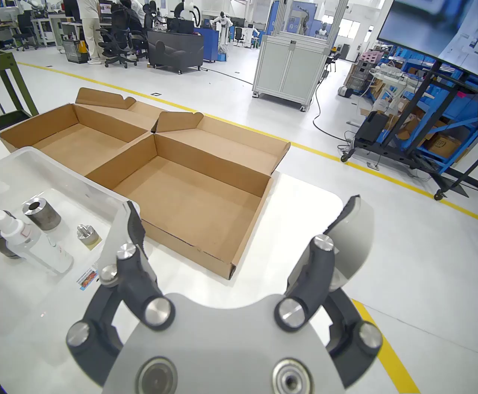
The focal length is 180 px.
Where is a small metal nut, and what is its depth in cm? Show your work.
Location: (88, 234)
Edges: (79, 225), (93, 243)
Span in pixels = sqrt((93 - 79)^2 + (243 - 225)^2) = 23 px
Physical span: about 3.8 cm
Depth = focal length * physical span / span in pixels = 180 * 3.8 / 23 = 29.7 cm
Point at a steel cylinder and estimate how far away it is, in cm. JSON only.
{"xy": [40, 215], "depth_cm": 29.3}
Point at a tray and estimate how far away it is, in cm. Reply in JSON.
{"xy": [56, 168], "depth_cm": 30.9}
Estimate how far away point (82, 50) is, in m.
3.375
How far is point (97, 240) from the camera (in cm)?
30.5
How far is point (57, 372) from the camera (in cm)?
18.7
